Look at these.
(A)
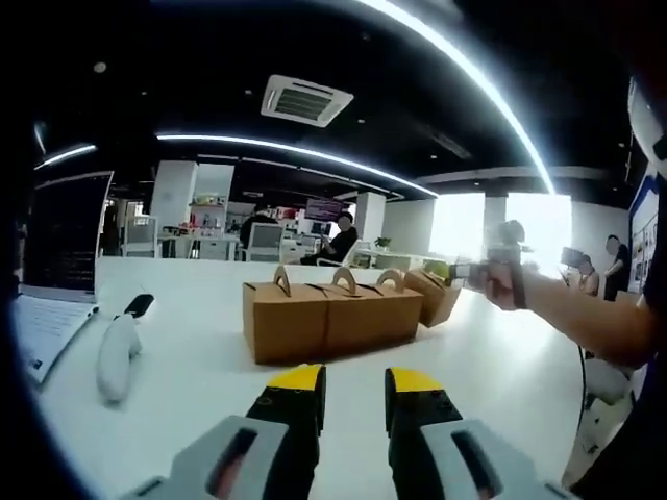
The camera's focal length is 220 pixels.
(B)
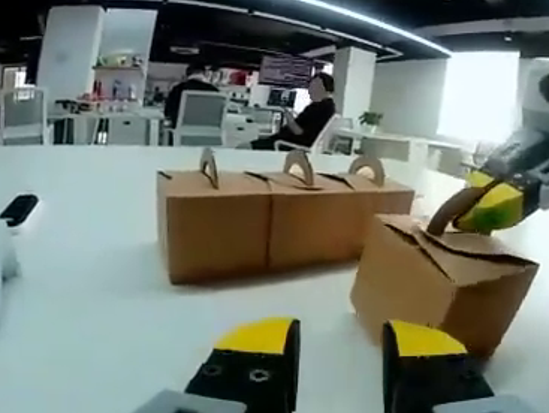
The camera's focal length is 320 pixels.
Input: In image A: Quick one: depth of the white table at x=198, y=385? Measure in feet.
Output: Approx. 0.5 feet.
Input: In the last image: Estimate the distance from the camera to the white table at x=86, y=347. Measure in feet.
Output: Approx. 0.6 feet.
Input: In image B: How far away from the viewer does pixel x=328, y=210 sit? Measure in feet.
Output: Approx. 1.0 feet.
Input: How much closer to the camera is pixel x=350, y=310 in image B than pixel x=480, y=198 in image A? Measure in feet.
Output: 12.7 feet.
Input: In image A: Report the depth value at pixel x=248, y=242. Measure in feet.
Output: Approx. 8.0 feet.
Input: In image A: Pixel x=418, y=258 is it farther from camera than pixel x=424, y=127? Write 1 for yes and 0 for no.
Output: 1
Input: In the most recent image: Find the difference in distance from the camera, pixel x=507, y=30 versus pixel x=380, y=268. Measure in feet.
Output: Approx. 8.6 feet.
